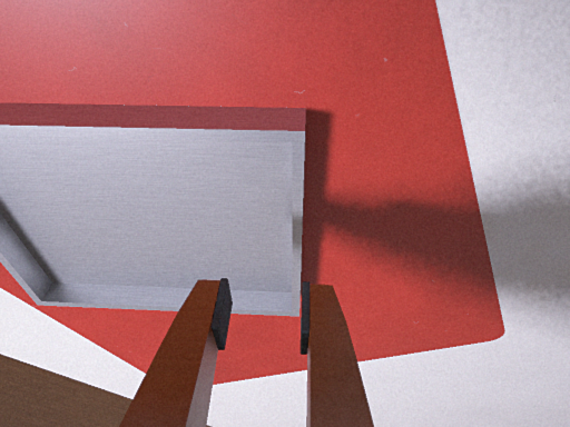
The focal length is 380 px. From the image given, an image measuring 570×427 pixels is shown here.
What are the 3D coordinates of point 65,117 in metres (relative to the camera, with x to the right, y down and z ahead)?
(-0.076, -0.033, 0.131)

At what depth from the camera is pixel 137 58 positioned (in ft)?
0.409

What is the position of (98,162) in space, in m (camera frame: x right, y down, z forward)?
(-0.075, -0.020, 0.152)

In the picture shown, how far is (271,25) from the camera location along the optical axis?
0.378 ft

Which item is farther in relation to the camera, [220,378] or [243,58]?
[220,378]

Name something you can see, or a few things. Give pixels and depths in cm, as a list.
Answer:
- tray (153, 204): 16.7 cm

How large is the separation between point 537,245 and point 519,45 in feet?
0.333

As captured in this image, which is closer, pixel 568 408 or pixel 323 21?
pixel 323 21

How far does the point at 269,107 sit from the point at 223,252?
0.083 m

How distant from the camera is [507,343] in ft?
0.792

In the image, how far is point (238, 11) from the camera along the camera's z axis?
0.371 ft

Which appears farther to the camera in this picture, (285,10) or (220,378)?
(220,378)

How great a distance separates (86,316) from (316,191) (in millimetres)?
183

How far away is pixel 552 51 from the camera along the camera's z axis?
0.116 metres

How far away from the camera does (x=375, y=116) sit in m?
0.135

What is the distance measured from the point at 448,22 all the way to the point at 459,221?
3.45 inches

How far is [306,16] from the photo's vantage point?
0.113 metres

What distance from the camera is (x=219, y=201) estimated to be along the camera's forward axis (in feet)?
0.537
